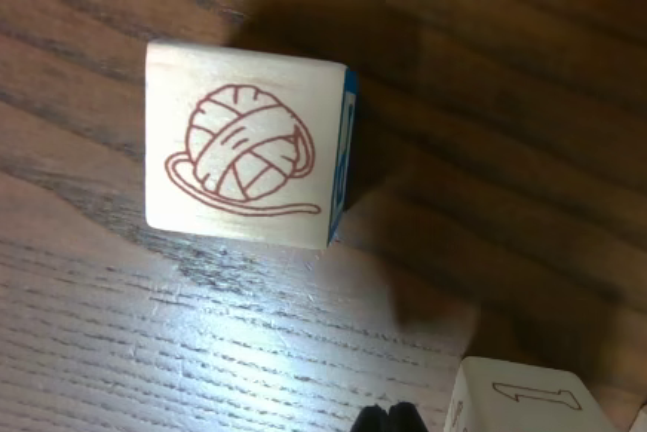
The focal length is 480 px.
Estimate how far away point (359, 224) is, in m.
0.108
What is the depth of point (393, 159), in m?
0.104
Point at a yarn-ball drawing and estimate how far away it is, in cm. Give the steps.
Location: (248, 153)
Endpoints: (243, 85), (243, 216)
Size in the image = 216 - 85 = 131 px
Actual size ~ 2.0 cm
Distance = focal length * actual size / size in the image = 480 * 2.0 / 131 = 7.3 cm
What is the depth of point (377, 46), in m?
0.097
